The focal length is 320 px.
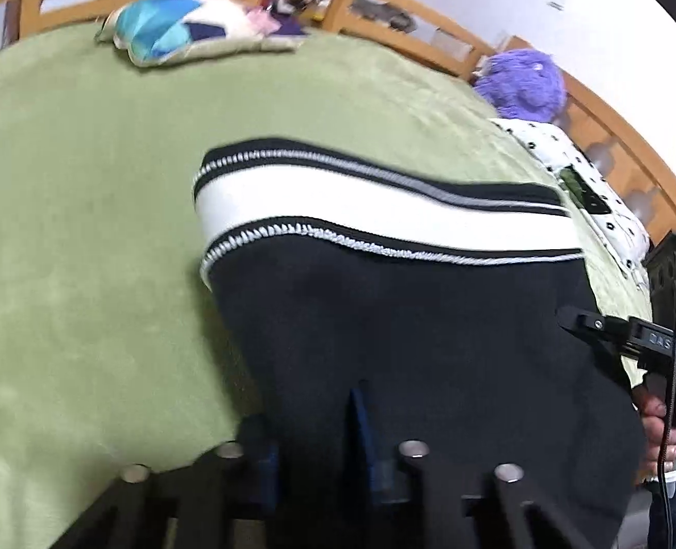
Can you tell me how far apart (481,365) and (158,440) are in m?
0.173

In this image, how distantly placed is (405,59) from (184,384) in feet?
3.924

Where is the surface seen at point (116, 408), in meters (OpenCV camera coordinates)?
(-0.098, 0.057, 0.107)

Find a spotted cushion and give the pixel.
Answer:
(594,198)

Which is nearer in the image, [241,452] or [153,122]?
[241,452]

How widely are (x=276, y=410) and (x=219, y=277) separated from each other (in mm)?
61

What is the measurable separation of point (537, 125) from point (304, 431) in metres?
1.227

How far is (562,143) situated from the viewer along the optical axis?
2.856 ft

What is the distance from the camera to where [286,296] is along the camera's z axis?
12.8cm

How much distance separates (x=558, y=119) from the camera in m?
0.983

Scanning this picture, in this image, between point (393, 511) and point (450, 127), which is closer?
point (393, 511)

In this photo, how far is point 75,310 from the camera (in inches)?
4.88

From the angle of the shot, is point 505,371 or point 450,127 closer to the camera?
point 505,371

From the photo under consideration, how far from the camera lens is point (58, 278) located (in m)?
0.129

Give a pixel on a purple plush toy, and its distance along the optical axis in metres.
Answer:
(521, 84), 0.927 metres

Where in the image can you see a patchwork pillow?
[191, 28]

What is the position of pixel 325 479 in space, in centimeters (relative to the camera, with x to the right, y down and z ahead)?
(-0.4, 7.1, 9.4)

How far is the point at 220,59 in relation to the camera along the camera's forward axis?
1.347 ft

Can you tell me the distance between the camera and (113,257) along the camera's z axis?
15.2 cm

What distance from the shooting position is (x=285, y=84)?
0.402 meters

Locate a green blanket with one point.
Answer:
(57, 219)
